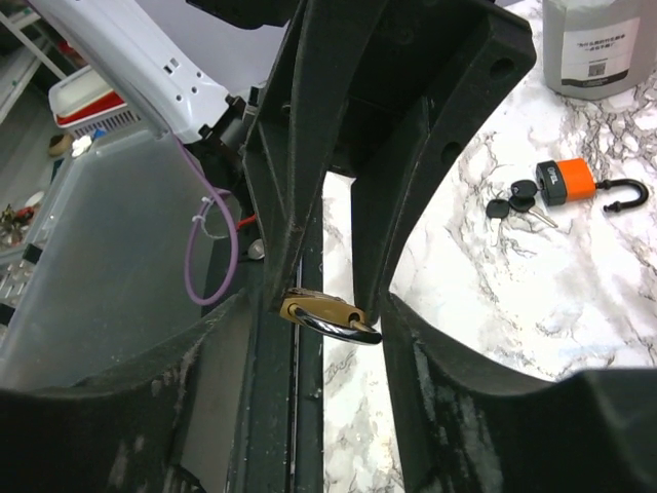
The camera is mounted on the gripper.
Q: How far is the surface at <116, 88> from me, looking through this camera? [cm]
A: 68.0 cm.
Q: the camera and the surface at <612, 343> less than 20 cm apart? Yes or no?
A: No.
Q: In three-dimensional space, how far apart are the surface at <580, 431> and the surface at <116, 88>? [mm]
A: 807 mm.
